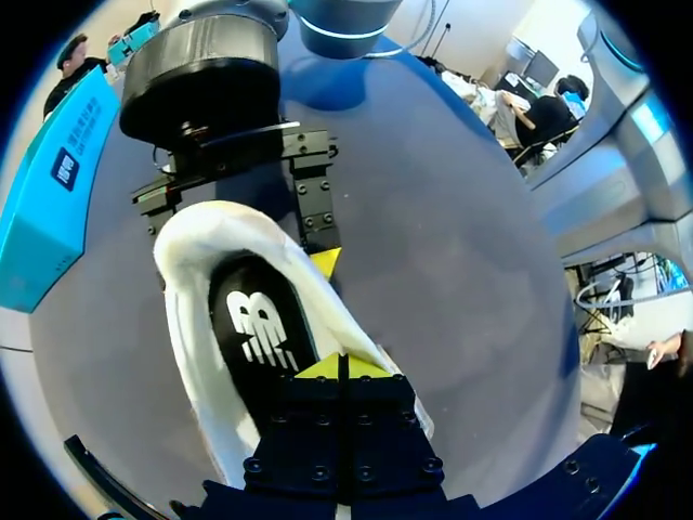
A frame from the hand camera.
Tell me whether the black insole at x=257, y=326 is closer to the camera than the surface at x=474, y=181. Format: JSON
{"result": true}

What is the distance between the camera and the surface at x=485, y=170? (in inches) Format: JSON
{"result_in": 10.0}

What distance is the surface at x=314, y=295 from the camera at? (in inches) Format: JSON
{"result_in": 3.8}

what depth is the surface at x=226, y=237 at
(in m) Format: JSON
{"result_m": 0.073}

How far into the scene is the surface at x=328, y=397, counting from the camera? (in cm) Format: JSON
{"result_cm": 7.5}

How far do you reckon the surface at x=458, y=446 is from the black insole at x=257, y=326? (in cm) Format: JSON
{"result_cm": 23.5}

